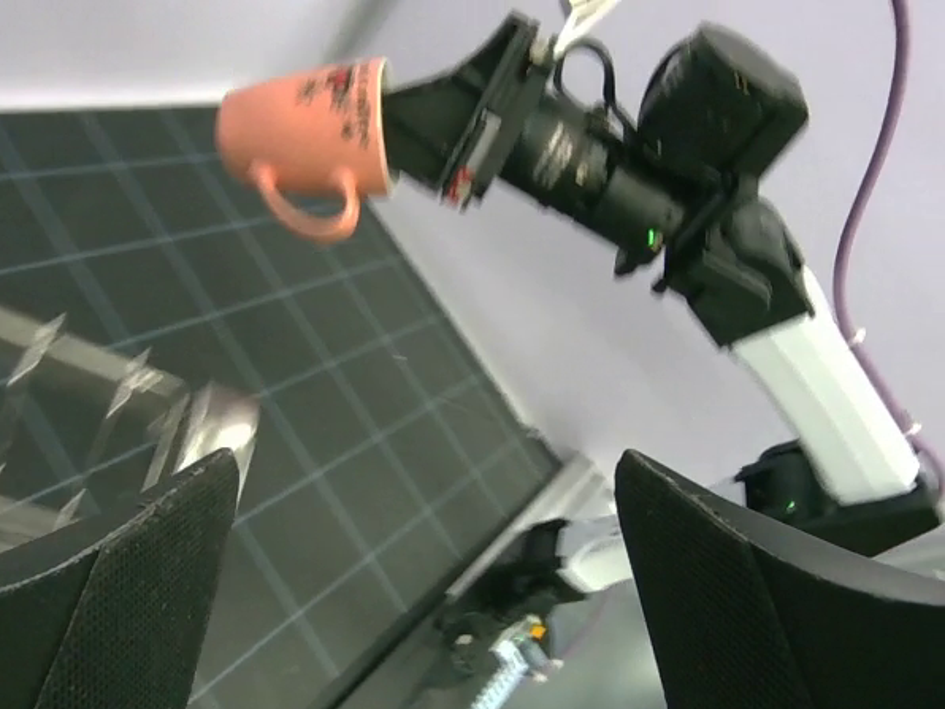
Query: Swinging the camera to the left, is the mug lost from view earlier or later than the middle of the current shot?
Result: Later
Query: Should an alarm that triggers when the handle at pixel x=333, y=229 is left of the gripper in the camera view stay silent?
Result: No
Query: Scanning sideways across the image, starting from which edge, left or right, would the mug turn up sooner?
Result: Left
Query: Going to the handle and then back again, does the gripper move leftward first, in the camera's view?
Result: Yes
